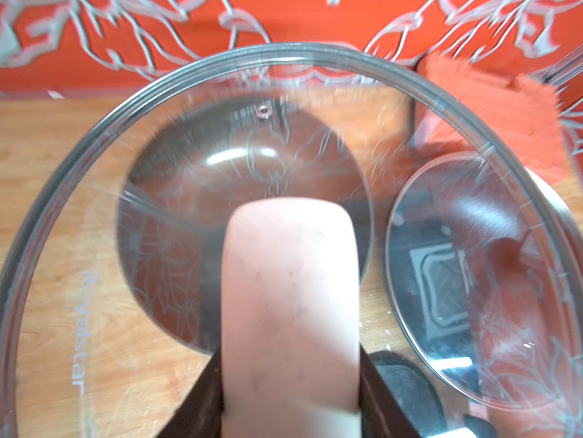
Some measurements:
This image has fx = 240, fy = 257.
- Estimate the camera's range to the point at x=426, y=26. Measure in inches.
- About 15.7in
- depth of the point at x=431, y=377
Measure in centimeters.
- About 37.3cm
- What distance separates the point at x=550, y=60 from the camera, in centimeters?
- About 52.1cm
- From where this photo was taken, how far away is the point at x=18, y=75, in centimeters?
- About 36.5cm
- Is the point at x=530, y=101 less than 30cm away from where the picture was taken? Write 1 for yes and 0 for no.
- 0
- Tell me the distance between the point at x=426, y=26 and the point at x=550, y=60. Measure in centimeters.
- About 36.2cm
